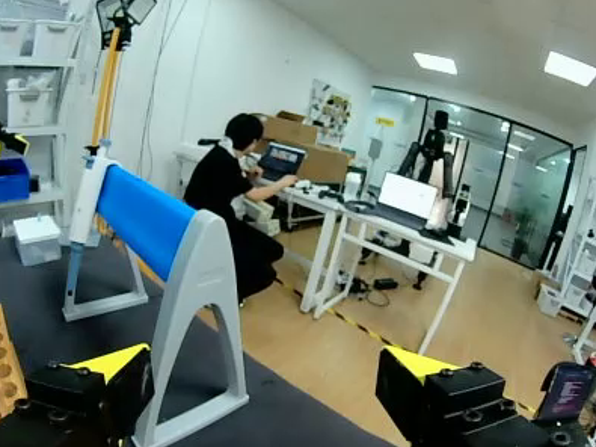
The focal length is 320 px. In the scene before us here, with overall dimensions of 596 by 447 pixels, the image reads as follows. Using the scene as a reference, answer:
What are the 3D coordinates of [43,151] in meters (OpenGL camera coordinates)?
(-1.868, 0.566, -1.762)

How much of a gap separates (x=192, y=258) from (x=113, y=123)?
2.529 meters

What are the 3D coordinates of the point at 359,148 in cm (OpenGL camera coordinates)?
(120.6, 144.1, -597.3)

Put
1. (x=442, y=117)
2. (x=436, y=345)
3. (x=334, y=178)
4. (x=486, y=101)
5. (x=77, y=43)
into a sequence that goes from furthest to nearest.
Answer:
(x=486, y=101) > (x=334, y=178) > (x=442, y=117) > (x=436, y=345) > (x=77, y=43)

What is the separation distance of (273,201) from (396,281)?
156.0 cm

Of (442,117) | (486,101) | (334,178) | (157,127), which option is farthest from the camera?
(486,101)

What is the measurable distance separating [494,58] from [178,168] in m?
3.869

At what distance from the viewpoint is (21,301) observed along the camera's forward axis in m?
0.402

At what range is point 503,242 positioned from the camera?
184.87 inches

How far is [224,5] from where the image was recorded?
8.502 feet

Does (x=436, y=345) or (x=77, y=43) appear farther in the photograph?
(x=436, y=345)

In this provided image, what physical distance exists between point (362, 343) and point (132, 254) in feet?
5.516

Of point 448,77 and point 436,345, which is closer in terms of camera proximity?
point 436,345

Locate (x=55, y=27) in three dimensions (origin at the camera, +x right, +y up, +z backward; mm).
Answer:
(-1347, 1163, -1163)

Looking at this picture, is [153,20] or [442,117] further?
[442,117]

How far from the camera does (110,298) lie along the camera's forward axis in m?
0.490

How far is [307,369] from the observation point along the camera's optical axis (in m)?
1.539

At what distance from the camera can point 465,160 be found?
16.423ft

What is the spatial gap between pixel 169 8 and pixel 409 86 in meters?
4.575

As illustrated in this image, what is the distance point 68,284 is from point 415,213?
6.001 ft

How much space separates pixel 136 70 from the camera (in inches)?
84.96

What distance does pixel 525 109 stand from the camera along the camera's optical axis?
4173 millimetres

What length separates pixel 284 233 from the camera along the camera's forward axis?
3488 millimetres
